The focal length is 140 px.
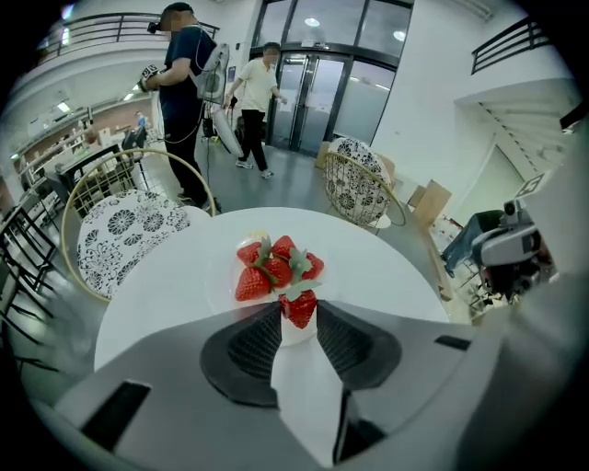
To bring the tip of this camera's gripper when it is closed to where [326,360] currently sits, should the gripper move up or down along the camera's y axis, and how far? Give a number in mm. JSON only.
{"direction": "down", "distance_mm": 66}

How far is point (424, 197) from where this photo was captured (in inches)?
94.28

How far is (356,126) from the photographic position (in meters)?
2.44

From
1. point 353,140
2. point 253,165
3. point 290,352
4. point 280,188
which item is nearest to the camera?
point 290,352

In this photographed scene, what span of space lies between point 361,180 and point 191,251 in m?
0.56

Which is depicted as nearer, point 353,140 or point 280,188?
point 353,140

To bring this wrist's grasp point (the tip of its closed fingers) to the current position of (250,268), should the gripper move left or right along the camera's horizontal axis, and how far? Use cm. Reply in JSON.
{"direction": "left", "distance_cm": 5.4}

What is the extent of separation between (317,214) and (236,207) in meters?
1.50

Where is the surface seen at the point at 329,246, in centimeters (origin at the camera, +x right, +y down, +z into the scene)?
(4.9, 1.7, 21.5)

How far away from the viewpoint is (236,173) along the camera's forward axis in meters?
2.04

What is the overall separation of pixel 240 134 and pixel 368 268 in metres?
4.07

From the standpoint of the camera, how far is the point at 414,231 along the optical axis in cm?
206.7

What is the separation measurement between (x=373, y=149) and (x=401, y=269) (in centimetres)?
313.3

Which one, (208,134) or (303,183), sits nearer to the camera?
(303,183)

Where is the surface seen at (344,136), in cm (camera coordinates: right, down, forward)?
(106.0, -225.4, 267.5)

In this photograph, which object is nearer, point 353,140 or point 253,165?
point 353,140

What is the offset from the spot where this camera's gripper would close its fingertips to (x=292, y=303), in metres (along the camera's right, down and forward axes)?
(-0.013, 0.005, 0.005)

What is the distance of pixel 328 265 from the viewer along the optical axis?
180 mm

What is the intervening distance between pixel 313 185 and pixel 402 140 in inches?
81.15

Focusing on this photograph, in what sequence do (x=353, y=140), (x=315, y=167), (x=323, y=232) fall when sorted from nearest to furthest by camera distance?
(x=323, y=232) < (x=353, y=140) < (x=315, y=167)

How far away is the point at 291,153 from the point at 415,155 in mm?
2809

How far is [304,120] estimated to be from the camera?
272.0 cm

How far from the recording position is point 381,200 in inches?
18.80

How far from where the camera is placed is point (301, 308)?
0.12 m

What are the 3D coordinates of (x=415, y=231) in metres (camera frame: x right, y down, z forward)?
(2.123, -0.084, 2.078)

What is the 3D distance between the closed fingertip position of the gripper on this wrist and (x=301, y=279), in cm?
3.7

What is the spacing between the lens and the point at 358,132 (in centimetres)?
249.8
